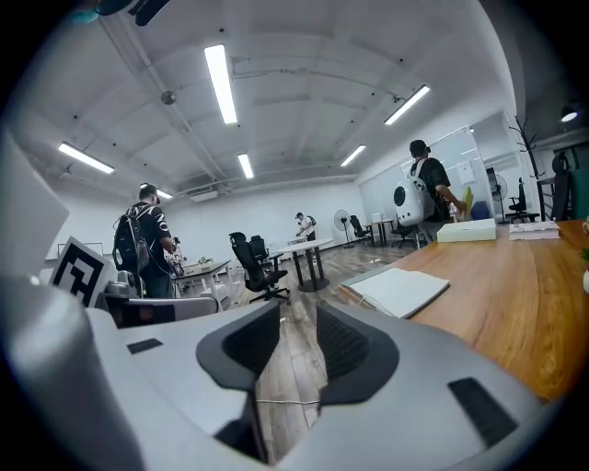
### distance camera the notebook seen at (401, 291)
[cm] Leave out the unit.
30.4

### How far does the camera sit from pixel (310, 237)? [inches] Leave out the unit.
166.8

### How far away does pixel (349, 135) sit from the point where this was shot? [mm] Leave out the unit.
3678

